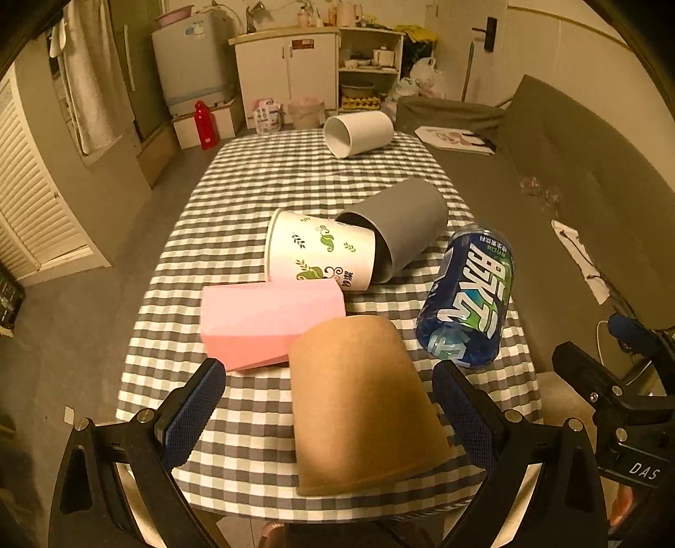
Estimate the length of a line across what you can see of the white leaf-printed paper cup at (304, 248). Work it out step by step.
True size ≈ 8.2 cm
Opposite edges: (265, 244), (374, 257)
Size in pixels = √((374 - 265)² + (257 - 244)²) = 110 px
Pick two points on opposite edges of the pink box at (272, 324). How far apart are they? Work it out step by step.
True size ≈ 5.6 cm
Opposite edges: (270, 282), (275, 363)
Size in pixels = √((275 - 270)² + (363 - 282)²) = 81 px
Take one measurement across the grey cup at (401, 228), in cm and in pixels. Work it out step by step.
True size ≈ 6.4 cm
Opposite edges: (380, 192), (417, 256)
Size in pixels = √((417 - 380)² + (256 - 192)²) = 74 px
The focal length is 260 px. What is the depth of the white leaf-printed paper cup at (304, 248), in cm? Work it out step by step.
Depth = focal length × true size / size in pixels = 260 × 8.2 / 110 = 19.4 cm
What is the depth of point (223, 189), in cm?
34.0
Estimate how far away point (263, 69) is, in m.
1.30
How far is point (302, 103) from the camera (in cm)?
140.4
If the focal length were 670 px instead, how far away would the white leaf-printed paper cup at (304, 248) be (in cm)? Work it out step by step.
Depth = focal length × true size / size in pixels = 670 × 8.2 / 110 = 49.9 cm
